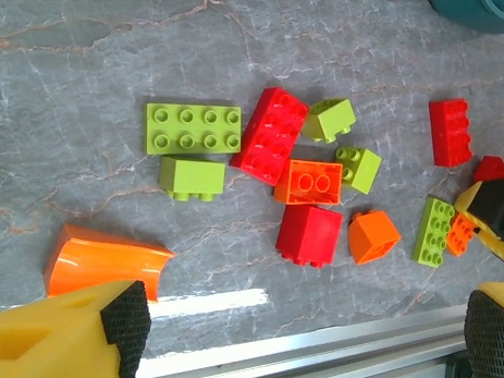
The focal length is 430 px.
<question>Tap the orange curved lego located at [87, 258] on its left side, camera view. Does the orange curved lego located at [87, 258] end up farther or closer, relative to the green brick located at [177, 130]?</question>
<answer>closer</answer>
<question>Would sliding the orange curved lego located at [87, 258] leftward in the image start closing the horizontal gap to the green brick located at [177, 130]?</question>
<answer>no</answer>
